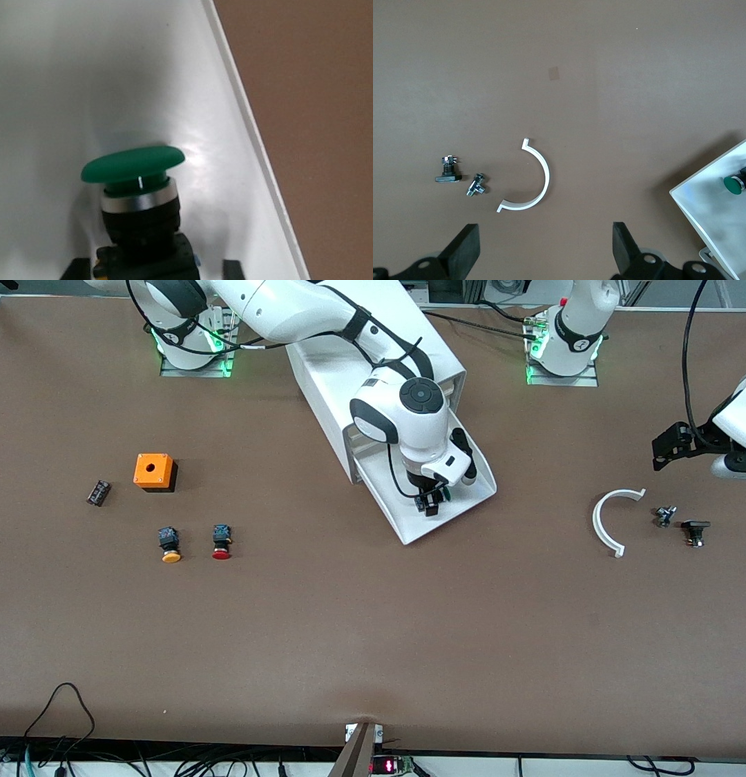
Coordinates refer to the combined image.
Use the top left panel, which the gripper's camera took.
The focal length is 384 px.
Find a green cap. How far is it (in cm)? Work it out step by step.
Location: (134, 167)
Endpoints: (82, 179), (174, 165)
Size in the image = sqrt((174 - 82)**2 + (179 - 165)**2) = 93 px
Actual size ~ 3.5 cm
Depth = focal length * actual size / size in the image = 384 * 3.5 / 93 = 14.5 cm
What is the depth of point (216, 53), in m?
0.195
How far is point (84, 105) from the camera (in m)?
0.184
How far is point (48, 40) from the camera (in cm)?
18.0
